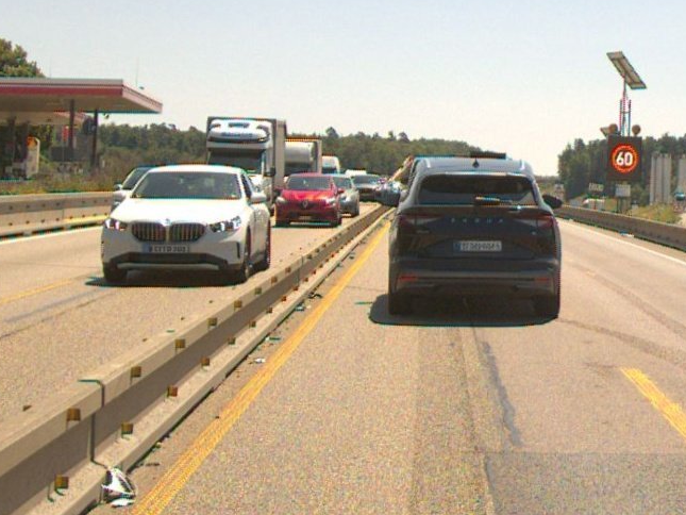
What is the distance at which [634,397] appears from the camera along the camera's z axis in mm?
11676

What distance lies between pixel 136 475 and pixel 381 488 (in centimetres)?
123

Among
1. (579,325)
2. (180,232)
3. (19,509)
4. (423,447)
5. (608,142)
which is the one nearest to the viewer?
(19,509)

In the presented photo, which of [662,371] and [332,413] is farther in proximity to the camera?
[662,371]

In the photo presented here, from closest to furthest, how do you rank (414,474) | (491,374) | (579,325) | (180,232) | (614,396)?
(414,474)
(614,396)
(491,374)
(579,325)
(180,232)

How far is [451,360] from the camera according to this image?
13.9m

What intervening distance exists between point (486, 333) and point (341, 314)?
237cm

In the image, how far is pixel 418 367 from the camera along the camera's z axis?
43.8 ft

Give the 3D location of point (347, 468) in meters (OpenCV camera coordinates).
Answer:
(0.03, 1.04, 9.02)

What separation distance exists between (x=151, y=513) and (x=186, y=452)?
5.21 ft

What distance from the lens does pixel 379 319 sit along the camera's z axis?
57.9 ft

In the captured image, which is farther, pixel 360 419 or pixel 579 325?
pixel 579 325

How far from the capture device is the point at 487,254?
16828mm

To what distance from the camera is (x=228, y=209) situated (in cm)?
2354

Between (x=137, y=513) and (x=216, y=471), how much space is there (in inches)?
41.6

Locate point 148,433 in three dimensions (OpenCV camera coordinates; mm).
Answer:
(-1023, 884, 9290)

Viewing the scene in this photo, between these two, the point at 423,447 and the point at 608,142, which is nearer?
the point at 423,447

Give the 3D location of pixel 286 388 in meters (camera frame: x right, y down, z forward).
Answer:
(-0.38, 0.87, 12.16)

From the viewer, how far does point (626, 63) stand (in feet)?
215

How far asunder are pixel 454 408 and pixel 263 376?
2231mm

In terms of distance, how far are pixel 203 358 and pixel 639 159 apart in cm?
5506

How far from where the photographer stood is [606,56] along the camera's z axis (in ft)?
217

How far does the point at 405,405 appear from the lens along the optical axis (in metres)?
11.3
